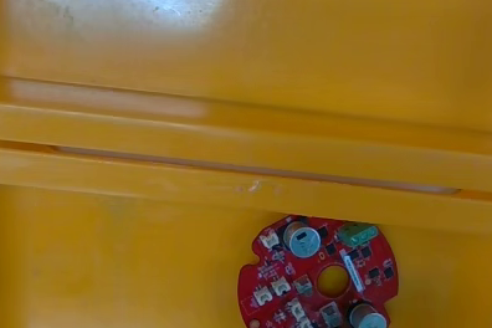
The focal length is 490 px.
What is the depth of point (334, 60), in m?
0.243
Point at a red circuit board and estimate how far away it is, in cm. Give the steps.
Pixel: (270, 318)
Edge pixels: (238, 282), (387, 299)
Size in pixels = sqrt((387 - 238)^2 + (299 - 282)^2) = 150 px
Real size ≈ 8.7 cm
Depth = focal length * real size / size in pixels = 490 * 8.7 / 150 = 28.4 cm
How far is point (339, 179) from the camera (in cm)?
19.7
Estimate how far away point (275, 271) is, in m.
0.262
